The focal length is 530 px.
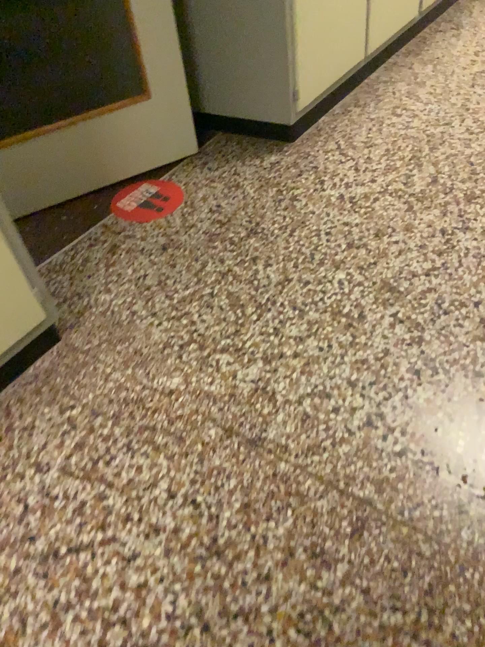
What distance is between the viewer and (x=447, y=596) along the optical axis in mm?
1049

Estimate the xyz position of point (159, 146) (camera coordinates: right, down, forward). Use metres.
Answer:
(-0.35, -0.71, 2.25)

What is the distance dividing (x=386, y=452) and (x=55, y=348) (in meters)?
1.00

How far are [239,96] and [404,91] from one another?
89cm

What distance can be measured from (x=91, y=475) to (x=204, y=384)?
1.23 feet

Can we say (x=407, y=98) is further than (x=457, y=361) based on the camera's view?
Yes

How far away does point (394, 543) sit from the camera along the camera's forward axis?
1.12m

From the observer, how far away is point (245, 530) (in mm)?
1181

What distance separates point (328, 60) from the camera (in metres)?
2.31

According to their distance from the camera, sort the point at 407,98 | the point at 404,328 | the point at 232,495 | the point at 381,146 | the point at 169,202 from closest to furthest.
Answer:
1. the point at 232,495
2. the point at 404,328
3. the point at 169,202
4. the point at 381,146
5. the point at 407,98

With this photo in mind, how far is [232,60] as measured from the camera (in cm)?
218

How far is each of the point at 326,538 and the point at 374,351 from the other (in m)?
0.55

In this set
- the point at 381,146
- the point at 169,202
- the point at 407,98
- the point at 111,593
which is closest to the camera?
the point at 111,593

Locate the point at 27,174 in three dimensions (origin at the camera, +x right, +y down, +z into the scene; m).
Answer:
(-0.82, -0.55, 2.06)

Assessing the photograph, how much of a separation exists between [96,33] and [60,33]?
0.25 metres

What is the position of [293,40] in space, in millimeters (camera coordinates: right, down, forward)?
(198, -1056, 2045)

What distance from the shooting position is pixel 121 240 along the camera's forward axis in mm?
1996

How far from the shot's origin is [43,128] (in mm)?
2020

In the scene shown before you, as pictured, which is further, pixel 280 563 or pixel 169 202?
pixel 169 202

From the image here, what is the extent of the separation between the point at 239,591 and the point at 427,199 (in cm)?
150

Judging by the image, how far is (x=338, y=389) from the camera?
142cm

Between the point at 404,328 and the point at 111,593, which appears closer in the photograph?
the point at 111,593

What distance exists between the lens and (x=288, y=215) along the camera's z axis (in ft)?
6.55
